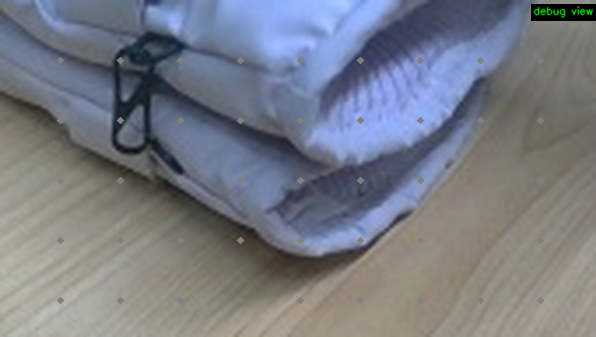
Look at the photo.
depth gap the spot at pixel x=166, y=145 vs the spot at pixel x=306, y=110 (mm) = 29
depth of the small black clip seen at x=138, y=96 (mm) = 175
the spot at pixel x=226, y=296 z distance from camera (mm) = 167
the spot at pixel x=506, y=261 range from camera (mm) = 181
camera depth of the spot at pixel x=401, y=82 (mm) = 178
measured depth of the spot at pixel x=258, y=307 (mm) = 165
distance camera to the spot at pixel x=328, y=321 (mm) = 163
